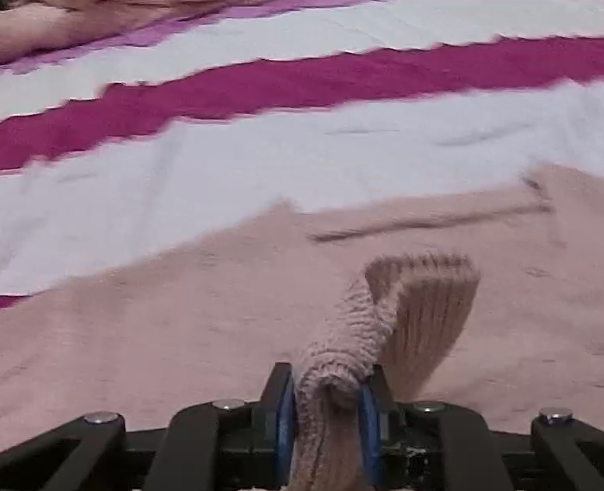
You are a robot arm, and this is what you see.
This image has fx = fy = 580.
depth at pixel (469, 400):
20.8 centimeters.
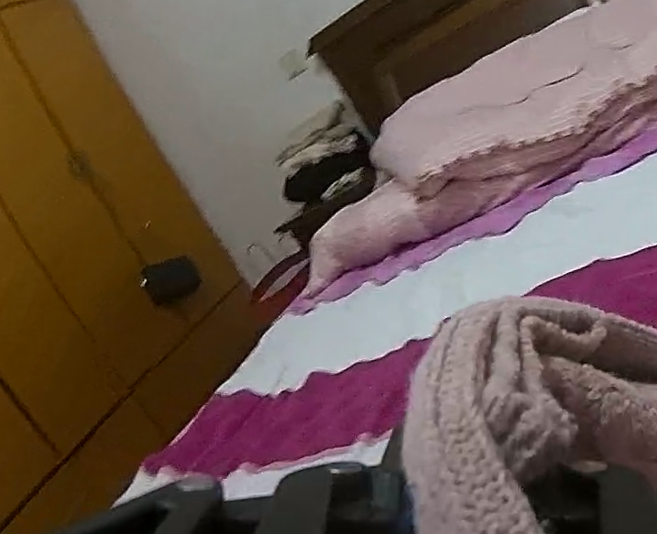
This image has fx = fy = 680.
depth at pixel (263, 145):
260.3 centimeters.
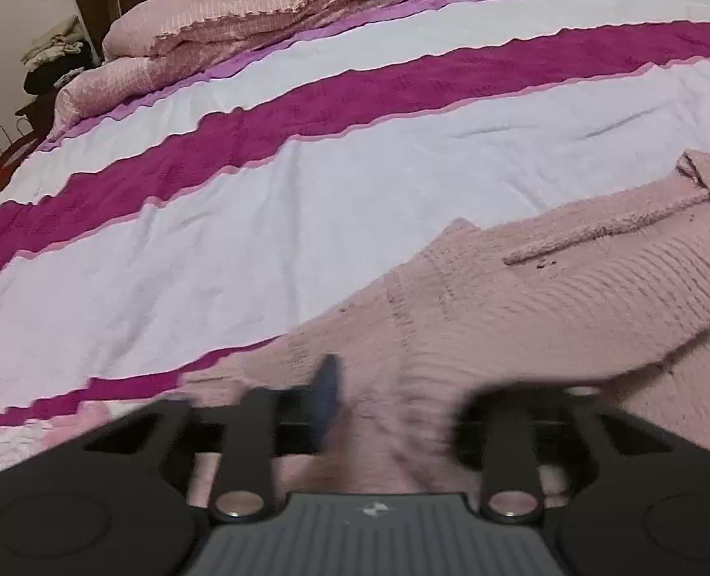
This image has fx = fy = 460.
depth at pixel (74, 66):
148.7 centimeters.
